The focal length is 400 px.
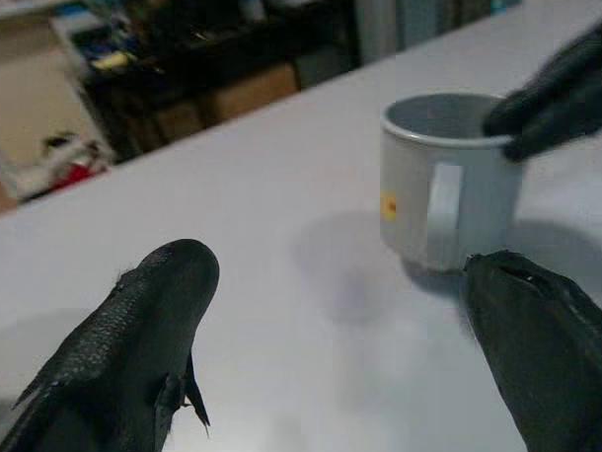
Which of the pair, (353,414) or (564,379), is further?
(353,414)

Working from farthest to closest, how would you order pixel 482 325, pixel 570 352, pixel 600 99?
1. pixel 600 99
2. pixel 482 325
3. pixel 570 352

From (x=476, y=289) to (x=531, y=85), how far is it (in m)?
0.137

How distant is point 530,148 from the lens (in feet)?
0.595

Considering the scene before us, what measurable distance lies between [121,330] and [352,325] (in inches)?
7.20

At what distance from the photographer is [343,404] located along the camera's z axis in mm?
194

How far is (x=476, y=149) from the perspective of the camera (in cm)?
18.6

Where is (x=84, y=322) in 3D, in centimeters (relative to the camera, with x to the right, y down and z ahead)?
(-3.6, 1.6, 6.6)

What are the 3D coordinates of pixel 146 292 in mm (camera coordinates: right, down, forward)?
(-27, 12, 71)

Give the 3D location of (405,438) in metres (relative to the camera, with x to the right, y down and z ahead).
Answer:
(0.046, 0.094, 0.175)

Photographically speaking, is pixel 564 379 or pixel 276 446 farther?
pixel 276 446

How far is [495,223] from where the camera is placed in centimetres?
21.1

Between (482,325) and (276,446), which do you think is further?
(276,446)

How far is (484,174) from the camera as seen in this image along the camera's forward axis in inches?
7.56

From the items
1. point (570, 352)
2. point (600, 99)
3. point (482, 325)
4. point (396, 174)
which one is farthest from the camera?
point (396, 174)

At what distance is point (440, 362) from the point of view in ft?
0.657

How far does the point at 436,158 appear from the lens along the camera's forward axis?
194 millimetres

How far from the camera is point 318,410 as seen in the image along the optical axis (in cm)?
19.5

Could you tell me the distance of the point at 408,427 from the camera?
0.179 m

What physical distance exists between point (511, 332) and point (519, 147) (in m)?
0.132

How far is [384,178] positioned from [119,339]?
0.188m

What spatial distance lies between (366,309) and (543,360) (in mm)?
169

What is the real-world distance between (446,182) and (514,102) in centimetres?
4.8
